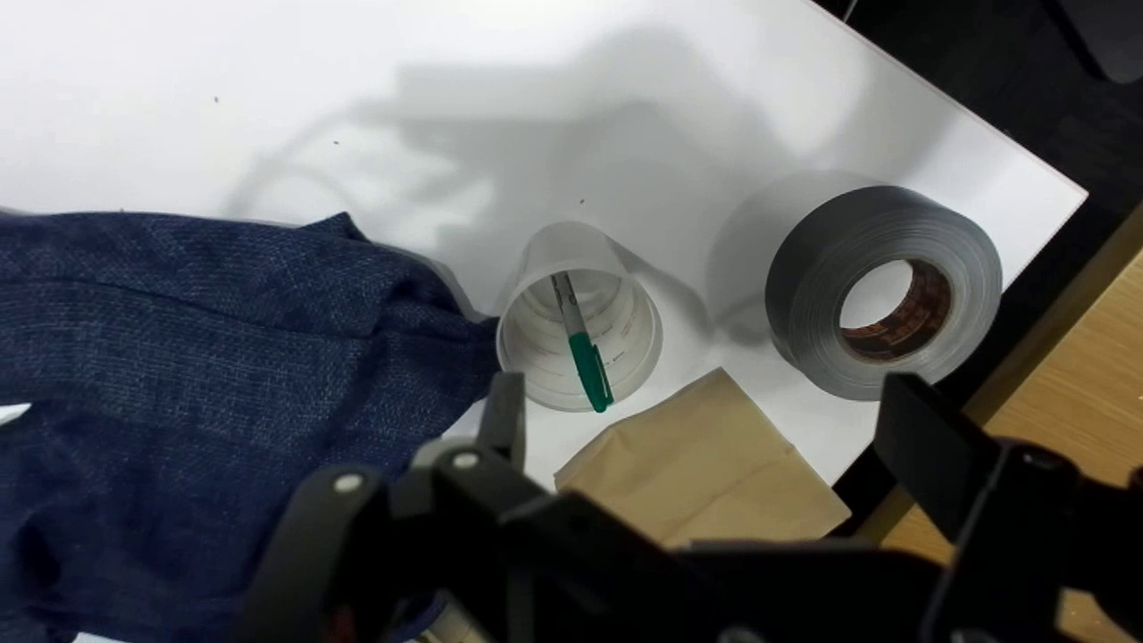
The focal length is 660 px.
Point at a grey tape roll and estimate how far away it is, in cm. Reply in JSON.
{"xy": [804, 295], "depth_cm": 43.1}
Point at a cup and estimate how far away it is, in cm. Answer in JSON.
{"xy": [571, 246], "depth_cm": 38.0}
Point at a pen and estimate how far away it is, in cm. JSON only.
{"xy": [590, 366], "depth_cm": 38.8}
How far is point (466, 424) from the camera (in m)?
0.511
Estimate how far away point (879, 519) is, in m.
0.666
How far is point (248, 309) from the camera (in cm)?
41.2
